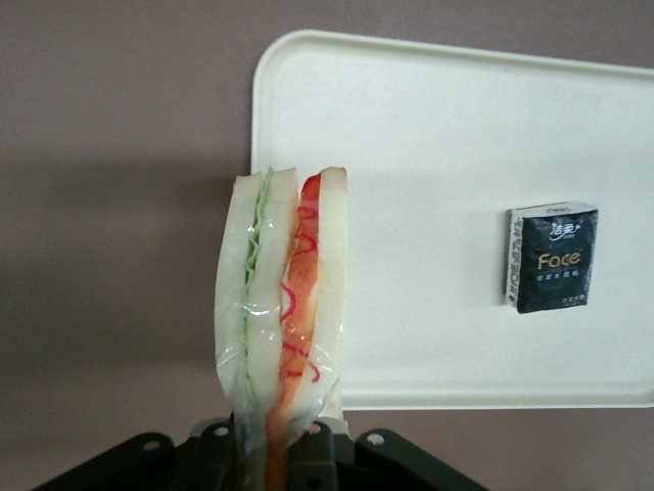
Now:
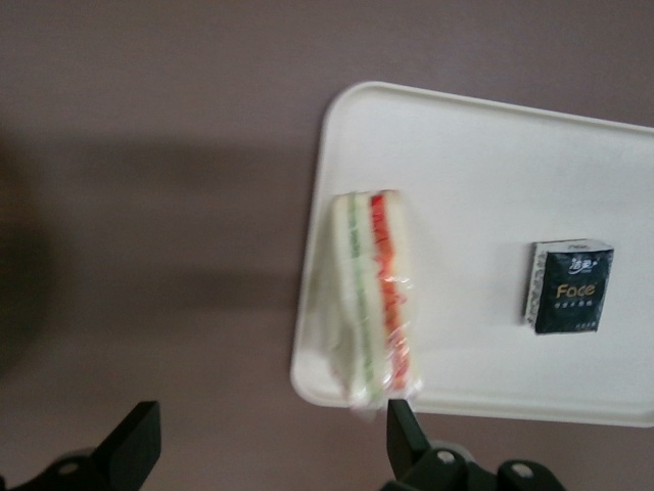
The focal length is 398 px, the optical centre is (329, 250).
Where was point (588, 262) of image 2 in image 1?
[570, 226]
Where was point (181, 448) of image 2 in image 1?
hidden
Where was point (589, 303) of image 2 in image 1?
[575, 273]
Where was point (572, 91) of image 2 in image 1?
[537, 30]
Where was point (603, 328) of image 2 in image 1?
[593, 301]
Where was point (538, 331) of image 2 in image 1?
[521, 310]
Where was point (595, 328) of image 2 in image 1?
[584, 302]
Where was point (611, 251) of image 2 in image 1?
[595, 211]
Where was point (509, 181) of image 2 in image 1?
[474, 140]
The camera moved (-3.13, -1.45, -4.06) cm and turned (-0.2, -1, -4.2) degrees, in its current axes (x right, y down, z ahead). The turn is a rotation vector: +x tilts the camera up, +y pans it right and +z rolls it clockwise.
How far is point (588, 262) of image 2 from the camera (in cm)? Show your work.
In image 1: (570, 226)
Lens distortion: small
With the camera's turn undone = (570, 226) rotated by (0.2, 1, 4.2) degrees = (581, 243)
Disparity in y = 243 - 262 = -19 px
Pixels from centre = 243 - 250 = -7 px
Depth = (focal length * move down - pixels from centre * move ahead) / disparity = (398 * (-1.45) - (-7) * (-4.06)) / (-19) = (-577.1 - 28.42) / (-19) = -605.52 / (-19) = 31.9 cm
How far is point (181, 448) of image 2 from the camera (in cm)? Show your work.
In image 1: hidden, so can't triangulate
Depth by eye ~ 37.0 cm
